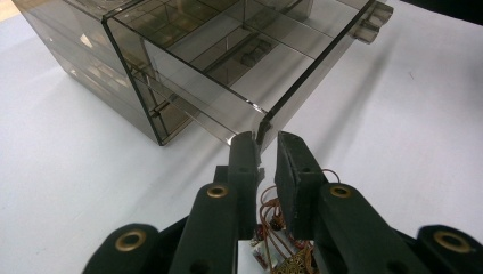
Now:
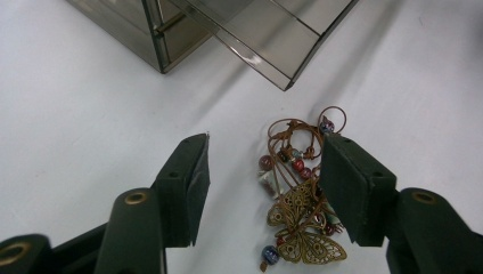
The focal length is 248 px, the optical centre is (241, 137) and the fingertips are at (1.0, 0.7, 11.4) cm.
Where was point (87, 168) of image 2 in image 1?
[84, 243]
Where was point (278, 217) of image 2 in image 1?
out of view
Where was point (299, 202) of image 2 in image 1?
out of view
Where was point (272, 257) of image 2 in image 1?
out of view
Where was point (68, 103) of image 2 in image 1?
[75, 178]
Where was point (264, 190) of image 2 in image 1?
[257, 262]
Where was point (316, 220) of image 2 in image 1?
out of view
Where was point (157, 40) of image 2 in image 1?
[153, 119]
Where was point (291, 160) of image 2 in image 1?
[283, 228]
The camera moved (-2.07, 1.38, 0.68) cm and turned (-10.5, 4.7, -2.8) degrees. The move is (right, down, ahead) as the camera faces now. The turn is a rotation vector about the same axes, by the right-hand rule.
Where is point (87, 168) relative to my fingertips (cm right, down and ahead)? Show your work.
Same point in image 1: (84, 243)
Lens distortion: small
Without the rotation = (84, 243) rotated by (10.5, -4.7, 2.8) degrees = (60, 189)
Shift in x = 60 - 87 = -27 px
Pixels from centre = 60 - 241 = -181 px
Depth = (focal length · move right - pixels from centre · move ahead) / shift = (248 · (-2.07) - (-181) · 0.68) / (-27) = (-513.36 - (-123.08)) / (-27) = -390.28 / (-27) = 14.5 cm
Right of the camera ≈ -9.2 cm
Down from the camera ≈ 1.8 cm
Offset = (right, down, depth) - fingertips = (-9.2, 1.8, 14.5) - (1.0, 0.7, 11.4) = (-10.2, 1.1, 3.1) cm
Between the fingers? no
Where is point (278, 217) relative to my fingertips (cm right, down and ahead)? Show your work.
Same point in image 1: out of view, so can't triangulate
Depth ≈ 14.6 cm
Right of the camera = (x - centre x) · depth / focal length = (278 - 241) · 14.6 / 248 = 2.2 cm
Down from the camera = (y - centre y) · depth / focal length = (217 - 137) · 14.6 / 248 = 4.7 cm
Offset = (right, down, depth) - fingertips = (2.2, 4.7, 14.6) - (1.0, 0.7, 11.4) = (1.2, 4.0, 3.2) cm
Between the fingers? no
